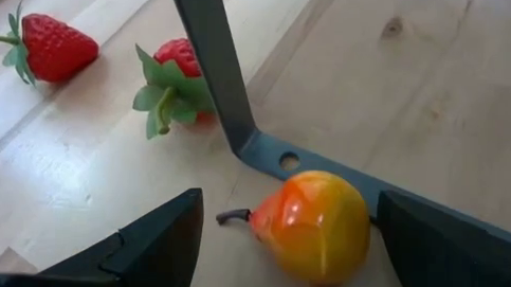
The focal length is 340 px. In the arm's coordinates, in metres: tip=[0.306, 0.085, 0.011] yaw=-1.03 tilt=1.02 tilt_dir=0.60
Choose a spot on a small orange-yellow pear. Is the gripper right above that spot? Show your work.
Small orange-yellow pear: at (314, 226)
Spot straight below the gripper: (292, 203)
Error right in the image ~ 0.006 m
Error up in the image ~ -0.014 m
Image right, in the arm's axes = (cos(yaw), sin(yaw)) = (cos(-1.03), sin(-1.03)) = (0.515, -0.857)
Image up, in the arm's axes = (-sin(yaw), cos(yaw)) = (0.857, 0.515)
Move = error right * image right + error up * image up = 0.006 * (0.515, -0.857) + (-0.014) * (0.857, 0.515) = (-0.009, -0.012) m
Target = tip + move = (0.306, 0.085) + (-0.009, -0.012) = (0.297, 0.073) m
Distance to move = sqrt((-0.009)**2 + (-0.012)**2) = 0.015 m
Lined up (within 0.02 m)? 0.015 < 0.02, so yes
